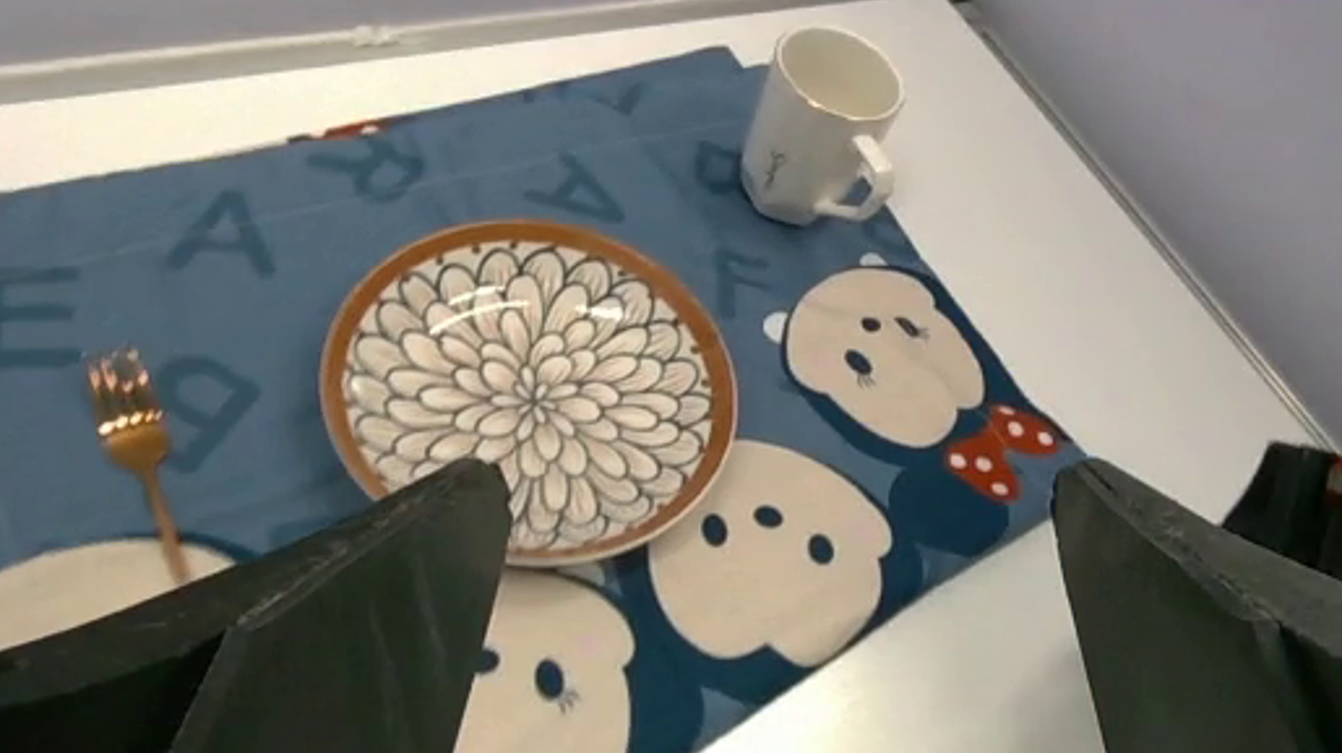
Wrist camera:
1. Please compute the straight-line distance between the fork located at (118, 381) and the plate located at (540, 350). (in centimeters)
19.7 centimeters
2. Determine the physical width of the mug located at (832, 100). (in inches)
3.2 inches
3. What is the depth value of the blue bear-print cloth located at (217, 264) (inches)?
20.7 inches
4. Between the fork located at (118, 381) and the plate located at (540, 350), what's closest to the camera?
the fork
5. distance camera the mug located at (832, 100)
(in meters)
0.647 meters
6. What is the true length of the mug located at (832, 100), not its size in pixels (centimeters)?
12.0 centimeters
